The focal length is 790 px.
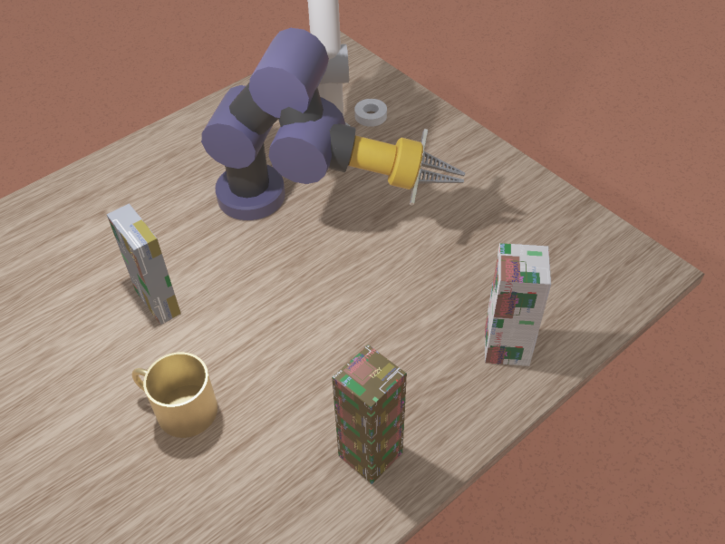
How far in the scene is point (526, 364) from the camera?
122.7 cm

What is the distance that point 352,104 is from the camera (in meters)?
1.650

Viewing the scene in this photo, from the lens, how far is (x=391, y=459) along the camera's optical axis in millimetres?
1112

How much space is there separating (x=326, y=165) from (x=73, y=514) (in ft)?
2.035

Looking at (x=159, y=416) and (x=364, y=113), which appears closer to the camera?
(x=159, y=416)

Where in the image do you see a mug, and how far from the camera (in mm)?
[176,388], 1208 mm

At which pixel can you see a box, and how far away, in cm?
[370,412], 95.7 cm

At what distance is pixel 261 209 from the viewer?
4.666 feet

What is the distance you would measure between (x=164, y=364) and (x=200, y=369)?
0.053 m

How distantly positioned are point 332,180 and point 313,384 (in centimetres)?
45.2

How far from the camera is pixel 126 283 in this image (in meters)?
1.350

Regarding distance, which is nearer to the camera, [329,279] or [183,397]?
[183,397]

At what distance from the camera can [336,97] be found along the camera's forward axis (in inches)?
57.08

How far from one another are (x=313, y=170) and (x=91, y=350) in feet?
1.491

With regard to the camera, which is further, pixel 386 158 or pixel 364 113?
pixel 364 113

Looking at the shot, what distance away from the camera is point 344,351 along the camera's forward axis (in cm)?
125.3

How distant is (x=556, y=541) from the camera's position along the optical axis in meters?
1.996

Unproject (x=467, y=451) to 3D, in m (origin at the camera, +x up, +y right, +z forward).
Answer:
(-0.259, 0.151, 1.138)

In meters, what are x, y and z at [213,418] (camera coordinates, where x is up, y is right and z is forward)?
(-0.217, -0.221, 1.173)
